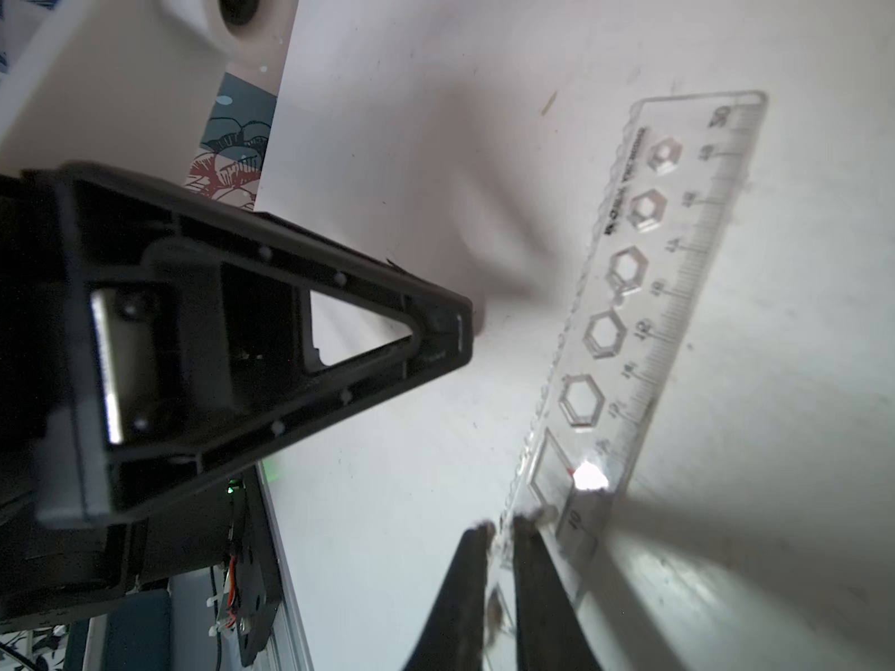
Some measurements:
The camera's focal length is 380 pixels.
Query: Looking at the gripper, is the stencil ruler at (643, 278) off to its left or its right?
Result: Easy: right.
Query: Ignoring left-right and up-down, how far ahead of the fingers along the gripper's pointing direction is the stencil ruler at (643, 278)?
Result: Roughly 24 millimetres ahead of the tips.
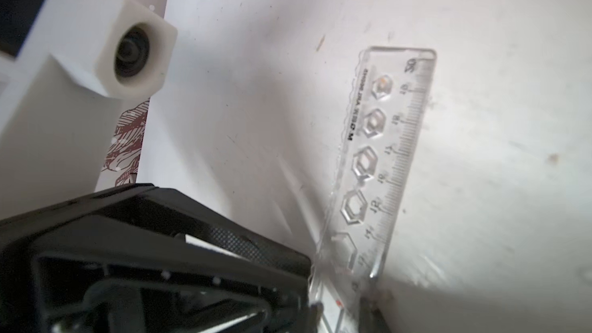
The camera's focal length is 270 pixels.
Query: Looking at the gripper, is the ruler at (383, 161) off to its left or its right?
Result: Easy: right.
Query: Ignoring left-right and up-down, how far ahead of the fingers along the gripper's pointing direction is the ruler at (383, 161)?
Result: Roughly 25 millimetres ahead of the tips.
